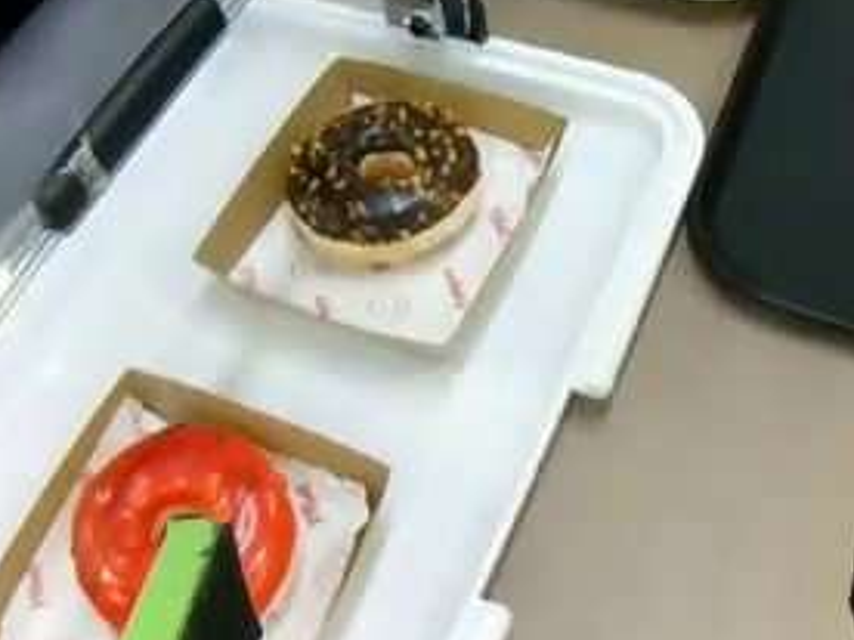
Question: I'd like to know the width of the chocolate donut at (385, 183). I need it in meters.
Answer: 0.091

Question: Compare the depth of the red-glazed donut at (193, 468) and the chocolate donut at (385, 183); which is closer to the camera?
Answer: red-glazed donut

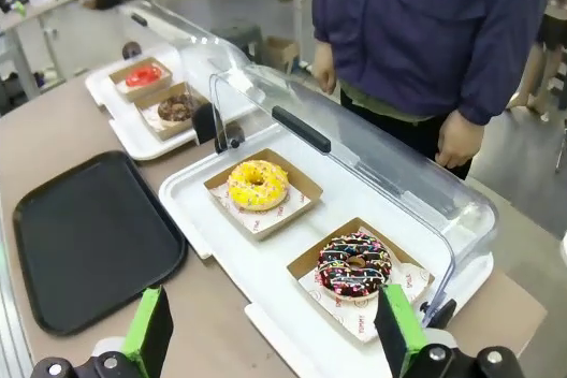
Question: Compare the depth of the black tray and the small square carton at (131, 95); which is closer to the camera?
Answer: black tray

